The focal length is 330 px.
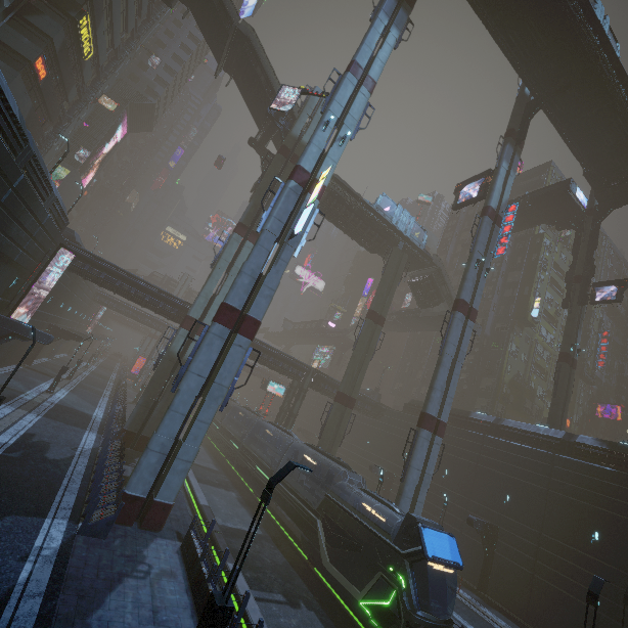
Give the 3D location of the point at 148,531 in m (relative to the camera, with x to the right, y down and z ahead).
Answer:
(-6.98, 9.18, 13.79)

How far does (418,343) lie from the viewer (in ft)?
194

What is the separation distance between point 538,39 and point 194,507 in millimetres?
43629

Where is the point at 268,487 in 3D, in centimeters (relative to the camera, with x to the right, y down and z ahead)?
(-112, 427, 806)

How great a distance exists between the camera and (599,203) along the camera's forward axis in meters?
37.0

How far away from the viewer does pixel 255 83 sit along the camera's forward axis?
32.5 m

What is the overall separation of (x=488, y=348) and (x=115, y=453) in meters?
48.2

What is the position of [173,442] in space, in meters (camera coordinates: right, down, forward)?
(-6.21, 5.66, 14.42)

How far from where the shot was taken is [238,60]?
3263 cm

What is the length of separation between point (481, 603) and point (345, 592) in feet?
46.3

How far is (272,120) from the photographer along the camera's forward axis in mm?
31377

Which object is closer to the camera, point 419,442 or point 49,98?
point 419,442

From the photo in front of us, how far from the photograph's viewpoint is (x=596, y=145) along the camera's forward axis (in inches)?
1274

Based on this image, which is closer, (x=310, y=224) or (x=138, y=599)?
(x=138, y=599)

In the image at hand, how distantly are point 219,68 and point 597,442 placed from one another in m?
48.6

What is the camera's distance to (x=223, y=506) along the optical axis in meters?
23.3

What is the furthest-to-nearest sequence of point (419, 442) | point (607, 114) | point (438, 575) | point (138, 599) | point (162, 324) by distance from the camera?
point (162, 324), point (607, 114), point (419, 442), point (438, 575), point (138, 599)

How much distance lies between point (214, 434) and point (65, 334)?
20.6 meters

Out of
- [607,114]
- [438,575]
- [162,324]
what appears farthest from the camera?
[162,324]

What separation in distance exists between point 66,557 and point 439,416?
2087 centimetres

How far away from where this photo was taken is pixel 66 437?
20.2m

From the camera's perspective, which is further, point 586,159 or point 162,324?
point 162,324

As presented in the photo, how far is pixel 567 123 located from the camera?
104ft
